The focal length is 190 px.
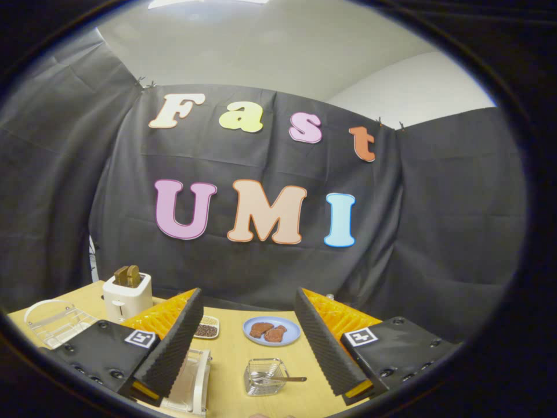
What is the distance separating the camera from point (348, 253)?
3.088ft

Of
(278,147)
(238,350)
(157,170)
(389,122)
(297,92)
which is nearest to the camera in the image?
(238,350)

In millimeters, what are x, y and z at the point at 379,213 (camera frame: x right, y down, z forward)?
(589, 26, 997)

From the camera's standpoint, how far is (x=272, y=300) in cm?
84.0

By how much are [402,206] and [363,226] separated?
1.137ft

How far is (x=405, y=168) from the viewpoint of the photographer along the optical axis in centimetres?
105.3

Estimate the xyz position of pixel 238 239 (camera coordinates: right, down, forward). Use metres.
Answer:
(-0.189, 0.166, 0.876)

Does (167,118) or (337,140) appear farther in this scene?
(337,140)

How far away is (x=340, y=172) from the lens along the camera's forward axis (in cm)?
104.4

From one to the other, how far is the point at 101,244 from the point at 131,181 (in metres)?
0.445

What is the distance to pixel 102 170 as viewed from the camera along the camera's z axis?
701mm

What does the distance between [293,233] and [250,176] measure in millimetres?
389

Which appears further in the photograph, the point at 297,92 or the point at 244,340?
the point at 297,92

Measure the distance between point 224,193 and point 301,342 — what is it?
2.651 ft

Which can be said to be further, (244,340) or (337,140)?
(337,140)

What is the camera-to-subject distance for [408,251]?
2.924 ft

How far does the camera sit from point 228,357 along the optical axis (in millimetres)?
357

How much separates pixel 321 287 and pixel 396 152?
1128 millimetres

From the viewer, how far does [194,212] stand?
0.848m

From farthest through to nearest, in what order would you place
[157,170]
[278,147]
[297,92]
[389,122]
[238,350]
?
[297,92], [389,122], [278,147], [157,170], [238,350]

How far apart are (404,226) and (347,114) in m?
0.927

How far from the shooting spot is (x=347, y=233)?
3.188 ft

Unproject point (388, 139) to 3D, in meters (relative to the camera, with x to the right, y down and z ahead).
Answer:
(0.821, -0.579, 1.132)
